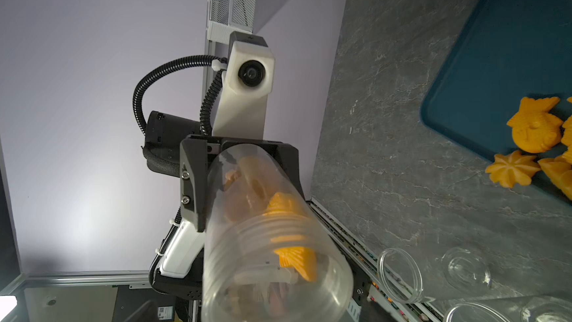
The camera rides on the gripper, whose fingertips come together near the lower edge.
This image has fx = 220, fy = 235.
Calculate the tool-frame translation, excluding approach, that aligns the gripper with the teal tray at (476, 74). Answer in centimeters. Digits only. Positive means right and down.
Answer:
30.4, -8.2
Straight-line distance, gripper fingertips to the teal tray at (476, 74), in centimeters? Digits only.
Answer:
42.6
